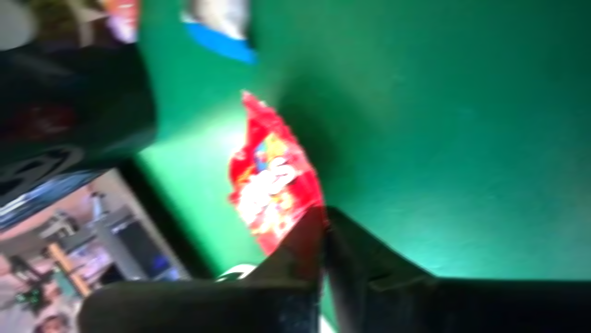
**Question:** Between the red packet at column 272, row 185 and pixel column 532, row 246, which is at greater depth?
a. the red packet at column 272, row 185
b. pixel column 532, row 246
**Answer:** a

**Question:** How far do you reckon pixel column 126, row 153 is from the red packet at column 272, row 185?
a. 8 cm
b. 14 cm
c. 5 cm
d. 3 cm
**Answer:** b

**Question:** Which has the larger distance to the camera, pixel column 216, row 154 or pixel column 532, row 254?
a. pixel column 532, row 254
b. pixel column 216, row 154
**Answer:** b

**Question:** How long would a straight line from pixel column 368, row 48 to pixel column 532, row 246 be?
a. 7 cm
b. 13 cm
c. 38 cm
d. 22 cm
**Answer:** a

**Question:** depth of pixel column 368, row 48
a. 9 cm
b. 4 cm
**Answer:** a

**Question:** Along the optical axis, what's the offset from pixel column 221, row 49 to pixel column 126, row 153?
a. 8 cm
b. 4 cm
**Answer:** a

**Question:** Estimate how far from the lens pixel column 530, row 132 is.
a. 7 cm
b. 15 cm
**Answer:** a

